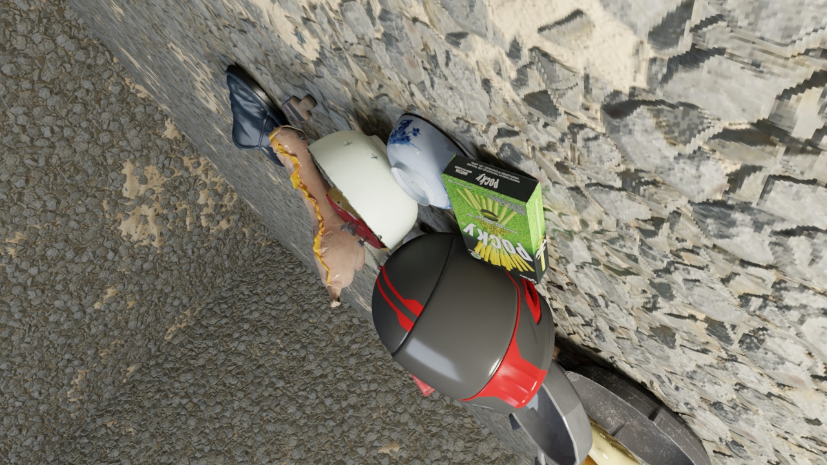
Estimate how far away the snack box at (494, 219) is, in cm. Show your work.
Edge pixels: (455, 155), (539, 282)
Physical span ≈ 14.2 cm
Span in the image = √((539 - 455)² + (282 - 155)²) = 152 px
Focal length ≈ 590 px
Depth = focal length × physical span / span in the image = 590 × 14.2 / 152 = 55.1 cm
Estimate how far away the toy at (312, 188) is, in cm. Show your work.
Edge pixels: (275, 129), (340, 304)
Physical span ≈ 28.4 cm
Span in the image = √((340 - 275)² + (304 - 129)²) = 187 px
Depth = focal length × physical span / span in the image = 590 × 28.4 / 187 = 89.6 cm
